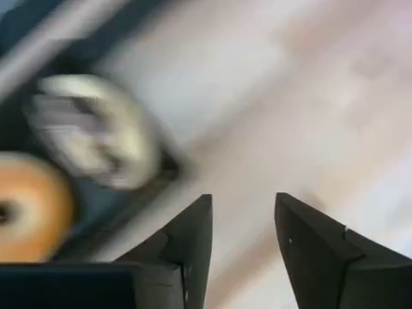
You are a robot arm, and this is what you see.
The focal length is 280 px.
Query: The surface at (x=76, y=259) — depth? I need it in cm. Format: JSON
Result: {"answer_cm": 23.4}
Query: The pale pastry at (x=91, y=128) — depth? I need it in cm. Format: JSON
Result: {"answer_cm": 16.8}
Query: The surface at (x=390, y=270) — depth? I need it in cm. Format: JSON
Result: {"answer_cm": 4.4}
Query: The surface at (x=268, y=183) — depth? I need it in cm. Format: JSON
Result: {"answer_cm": 24.7}
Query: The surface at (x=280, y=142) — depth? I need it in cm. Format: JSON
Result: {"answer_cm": 24.3}
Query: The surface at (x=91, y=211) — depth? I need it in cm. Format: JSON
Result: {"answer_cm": 23.0}
